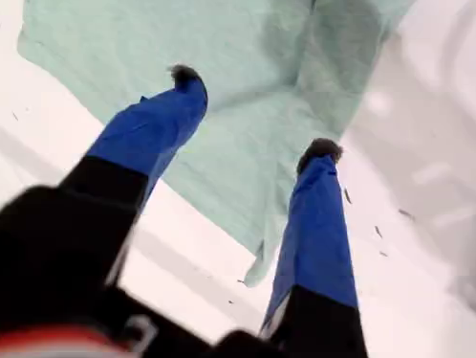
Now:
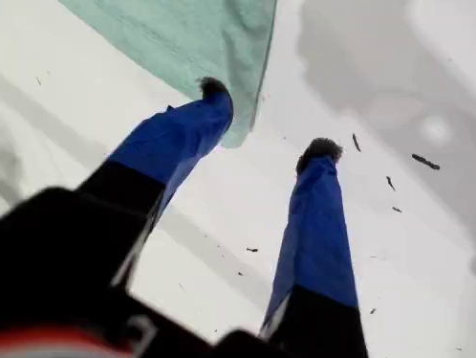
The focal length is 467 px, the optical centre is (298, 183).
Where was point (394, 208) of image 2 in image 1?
[381, 252]
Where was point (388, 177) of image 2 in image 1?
[376, 226]
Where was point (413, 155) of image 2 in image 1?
[400, 210]
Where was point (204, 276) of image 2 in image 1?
[192, 305]
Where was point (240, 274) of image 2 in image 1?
[230, 302]
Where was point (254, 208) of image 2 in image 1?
[244, 246]
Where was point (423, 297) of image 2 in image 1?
[405, 325]
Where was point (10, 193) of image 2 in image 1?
out of view
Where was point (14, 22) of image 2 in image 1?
out of view
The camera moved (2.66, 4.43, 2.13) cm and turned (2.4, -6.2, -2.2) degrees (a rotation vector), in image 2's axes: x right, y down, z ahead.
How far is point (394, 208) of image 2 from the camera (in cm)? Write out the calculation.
Match in image 1: (381, 252)
Lens distortion: small
Without the rotation = (381, 252) rotated by (-2.4, 6.2, 2.2) degrees = (432, 278)
Disparity in y = 278 − 208 = 70 px
Pixels from centre = 278 − 183 = 95 px
Depth = (focal length × move down − pixels from centre × move ahead) / disparity = (467 × 4.43 − 95 × 2.13) / 70 = (2068.81 − 202.35) / 70 = 1866.46 / 70 = 26.7 cm
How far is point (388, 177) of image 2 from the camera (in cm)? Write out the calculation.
Match in image 1: (376, 226)
Lens distortion: small
Without the rotation = (376, 226) rotated by (-2.4, 6.2, 2.2) degrees = (427, 251)
Disparity in y = 251 − 177 = 74 px
Pixels from centre = 251 − 183 = 68 px
Depth = (focal length × move down − pixels from centre × move ahead) / disparity = (467 × 4.43 − 68 × 2.13) / 74 = (2068.81 − 144.84) / 74 = 1923.97 / 74 = 26.0 cm
